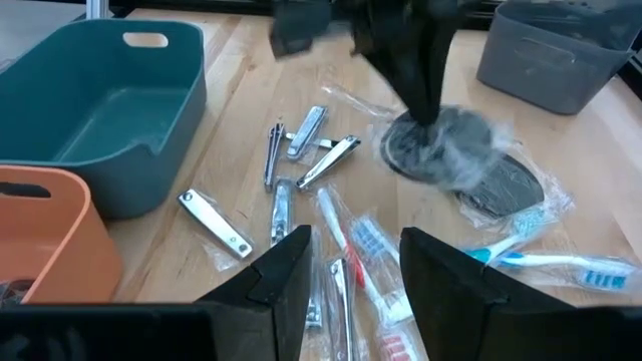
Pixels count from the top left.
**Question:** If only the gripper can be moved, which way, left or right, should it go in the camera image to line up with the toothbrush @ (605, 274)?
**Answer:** right

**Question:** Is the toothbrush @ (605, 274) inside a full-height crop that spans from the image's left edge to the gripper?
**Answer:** no

